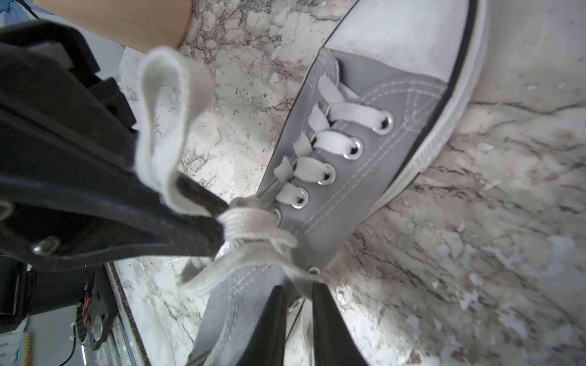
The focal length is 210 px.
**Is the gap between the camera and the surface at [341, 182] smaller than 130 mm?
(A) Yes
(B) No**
A

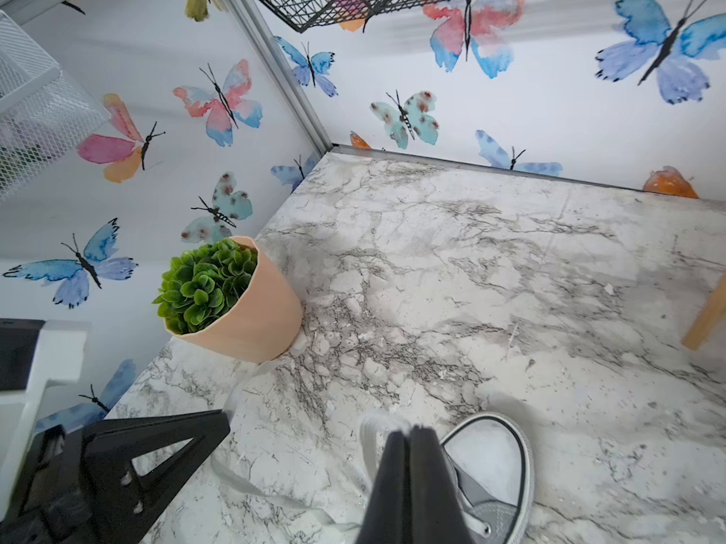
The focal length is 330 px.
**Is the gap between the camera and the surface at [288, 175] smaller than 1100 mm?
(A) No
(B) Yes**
B

